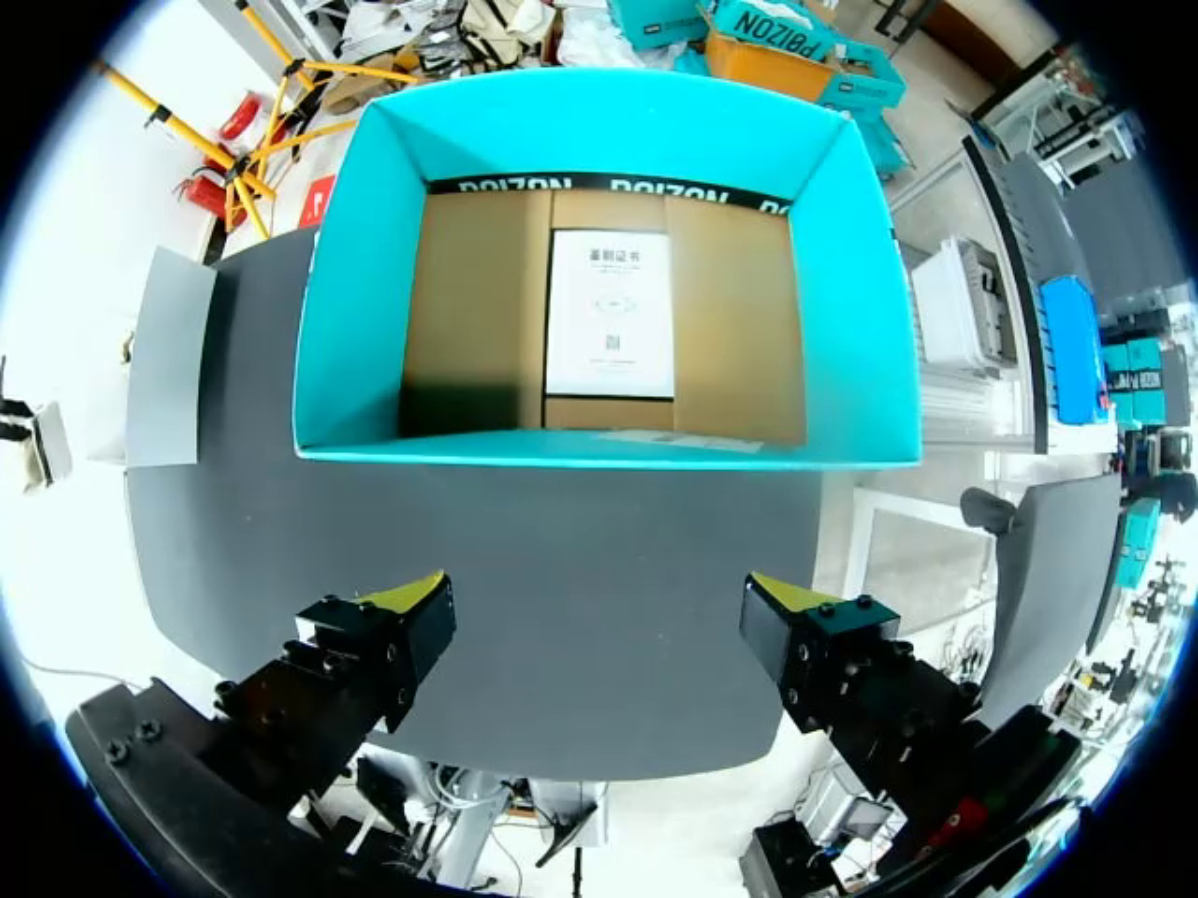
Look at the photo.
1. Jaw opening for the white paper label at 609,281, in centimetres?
11.2 cm
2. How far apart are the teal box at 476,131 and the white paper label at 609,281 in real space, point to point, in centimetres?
Straight line: 19.3 cm.
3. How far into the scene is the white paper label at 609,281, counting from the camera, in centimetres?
Around 34.7 cm.
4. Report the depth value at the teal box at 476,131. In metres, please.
The camera is 0.252 m from the teal box at 476,131.
